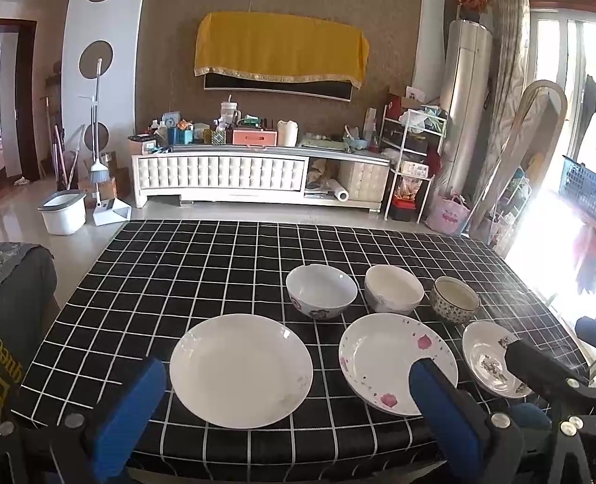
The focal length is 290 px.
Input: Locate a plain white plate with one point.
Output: (240, 370)
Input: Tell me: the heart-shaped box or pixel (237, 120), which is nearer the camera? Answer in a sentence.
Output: I can't tell, because I don't see any heart-shaped box.
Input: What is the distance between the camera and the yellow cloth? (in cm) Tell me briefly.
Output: Roughly 155.7 cm from the viewpoint.
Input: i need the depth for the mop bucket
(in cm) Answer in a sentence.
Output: I'd say 121.4 cm.
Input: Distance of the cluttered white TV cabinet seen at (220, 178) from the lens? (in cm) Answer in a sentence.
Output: I'd say 168.5 cm.
